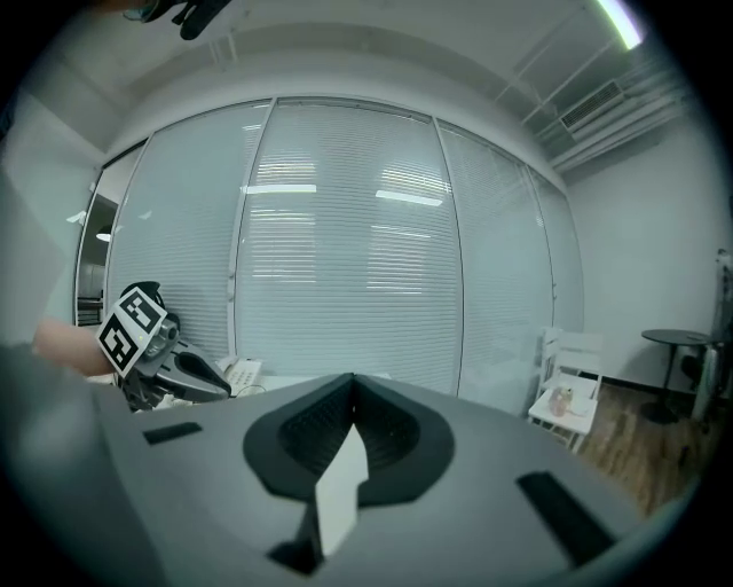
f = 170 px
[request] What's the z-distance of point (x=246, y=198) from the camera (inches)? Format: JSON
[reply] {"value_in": 26.6}
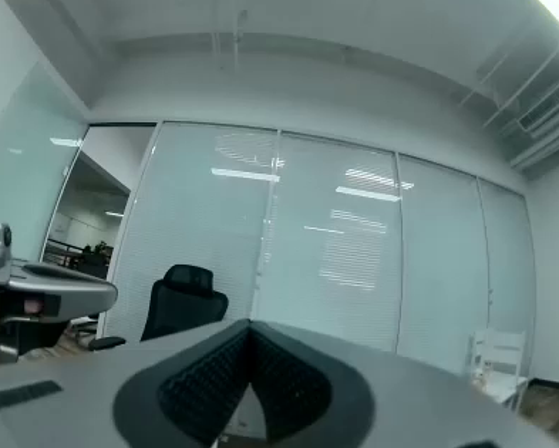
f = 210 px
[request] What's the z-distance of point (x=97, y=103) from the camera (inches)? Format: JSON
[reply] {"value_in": 67.9}
